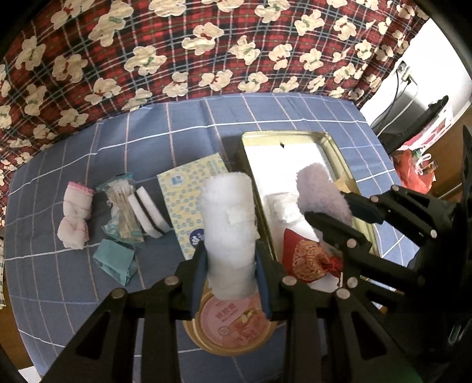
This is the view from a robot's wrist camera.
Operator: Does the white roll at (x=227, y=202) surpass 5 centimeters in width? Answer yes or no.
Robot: no
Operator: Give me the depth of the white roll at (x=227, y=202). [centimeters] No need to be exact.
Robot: 10
